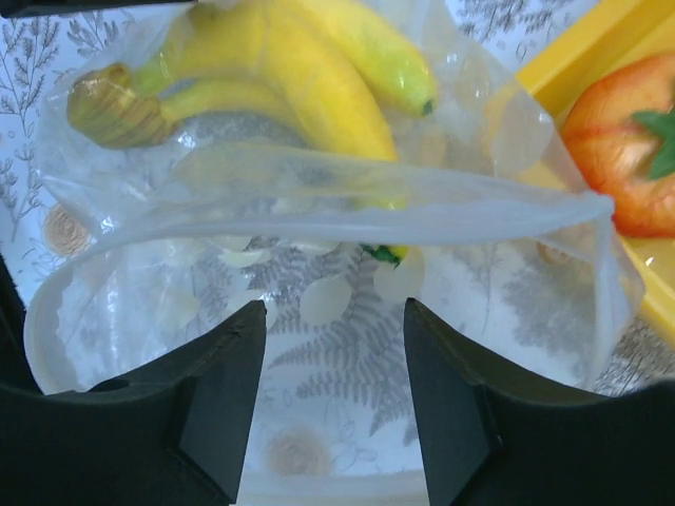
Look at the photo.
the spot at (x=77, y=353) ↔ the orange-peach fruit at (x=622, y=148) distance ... 12.3 in
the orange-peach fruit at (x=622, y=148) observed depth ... 6.0 in
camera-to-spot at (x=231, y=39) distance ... 7.2 in
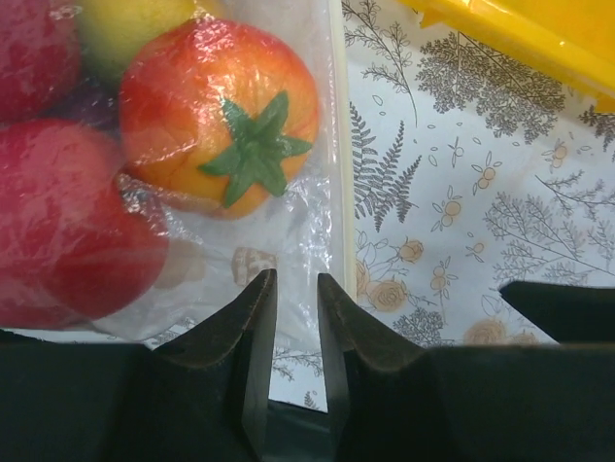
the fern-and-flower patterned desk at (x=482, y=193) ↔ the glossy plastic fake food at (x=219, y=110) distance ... 8.9 in
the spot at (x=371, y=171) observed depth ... 10.4 in
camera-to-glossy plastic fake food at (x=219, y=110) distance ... 5.2 in
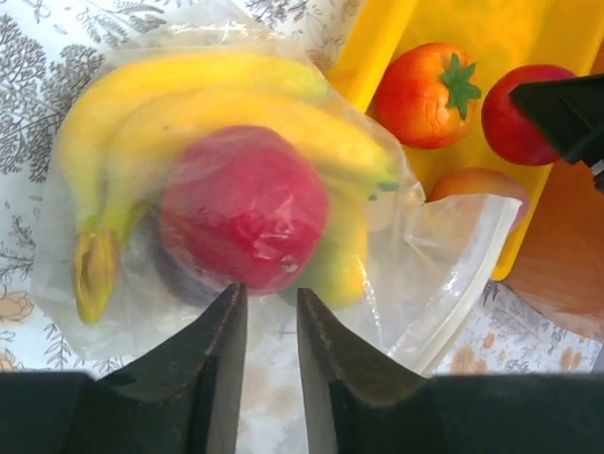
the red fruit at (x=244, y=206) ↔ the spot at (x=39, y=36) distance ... 6.0 in
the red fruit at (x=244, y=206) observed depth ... 7.1 in
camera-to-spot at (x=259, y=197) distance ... 7.2 in
